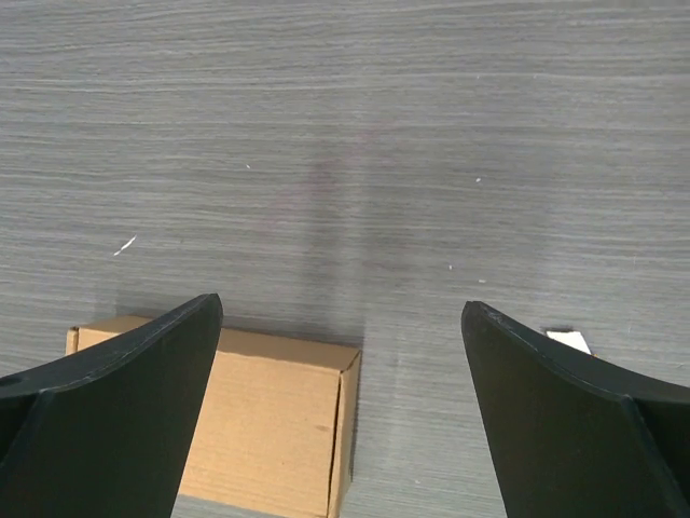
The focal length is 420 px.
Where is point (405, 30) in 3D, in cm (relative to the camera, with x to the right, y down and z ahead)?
(3.8, -14.8, 27.2)

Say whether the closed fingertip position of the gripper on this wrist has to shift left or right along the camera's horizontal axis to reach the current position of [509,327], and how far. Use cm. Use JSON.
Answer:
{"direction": "right", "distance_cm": 4.6}

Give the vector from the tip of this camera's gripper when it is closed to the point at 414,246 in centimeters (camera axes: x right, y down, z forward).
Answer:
(4.7, -2.6, 12.7)

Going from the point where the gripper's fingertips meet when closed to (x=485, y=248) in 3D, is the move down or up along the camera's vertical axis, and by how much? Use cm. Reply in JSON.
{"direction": "up", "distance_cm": 2.4}

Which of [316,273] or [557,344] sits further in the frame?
[316,273]

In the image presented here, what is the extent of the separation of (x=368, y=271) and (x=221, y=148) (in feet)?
0.44

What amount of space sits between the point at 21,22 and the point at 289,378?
337mm

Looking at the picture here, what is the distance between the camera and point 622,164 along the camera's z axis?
253 millimetres

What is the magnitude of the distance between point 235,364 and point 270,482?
0.234 ft

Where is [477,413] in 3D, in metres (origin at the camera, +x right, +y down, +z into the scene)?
(0.085, 0.101, 0.273)

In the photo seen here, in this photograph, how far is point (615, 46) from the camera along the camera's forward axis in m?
0.25

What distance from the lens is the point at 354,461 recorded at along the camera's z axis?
11.31 inches

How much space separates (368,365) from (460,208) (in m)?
0.12

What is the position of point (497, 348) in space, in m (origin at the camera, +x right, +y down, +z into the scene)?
(0.041, 0.024, 0.114)

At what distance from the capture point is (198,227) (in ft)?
0.99

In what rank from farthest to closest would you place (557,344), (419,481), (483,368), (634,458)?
(419,481)
(483,368)
(557,344)
(634,458)

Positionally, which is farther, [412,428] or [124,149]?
[124,149]

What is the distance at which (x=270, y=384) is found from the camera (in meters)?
0.24

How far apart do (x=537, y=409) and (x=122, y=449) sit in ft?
0.29

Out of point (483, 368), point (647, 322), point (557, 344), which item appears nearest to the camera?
point (557, 344)

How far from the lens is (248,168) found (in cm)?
29.3

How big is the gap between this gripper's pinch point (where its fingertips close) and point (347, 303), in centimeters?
13.6

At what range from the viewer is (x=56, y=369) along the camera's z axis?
0.08 meters

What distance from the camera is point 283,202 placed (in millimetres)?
290

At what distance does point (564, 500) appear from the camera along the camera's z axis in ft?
0.27

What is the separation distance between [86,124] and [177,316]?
0.884ft

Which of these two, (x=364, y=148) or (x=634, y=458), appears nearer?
(x=634, y=458)
